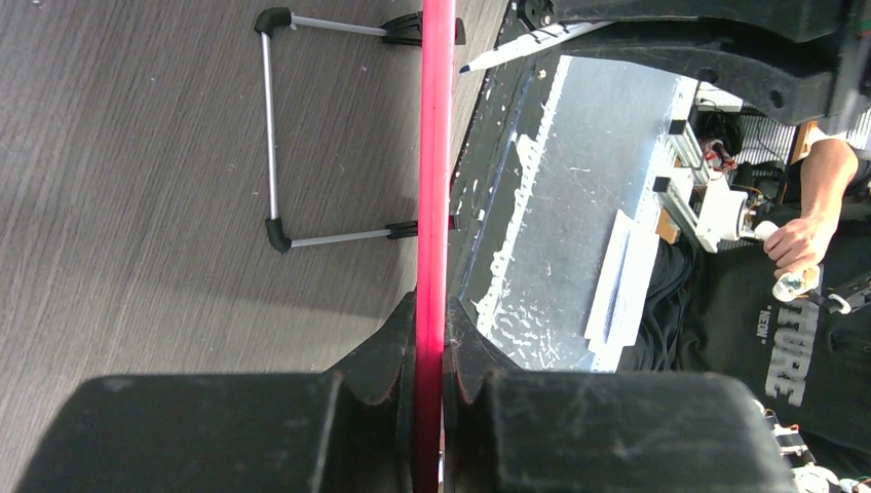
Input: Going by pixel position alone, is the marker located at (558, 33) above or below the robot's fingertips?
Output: above
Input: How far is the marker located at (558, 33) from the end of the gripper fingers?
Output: approximately 16.3 cm
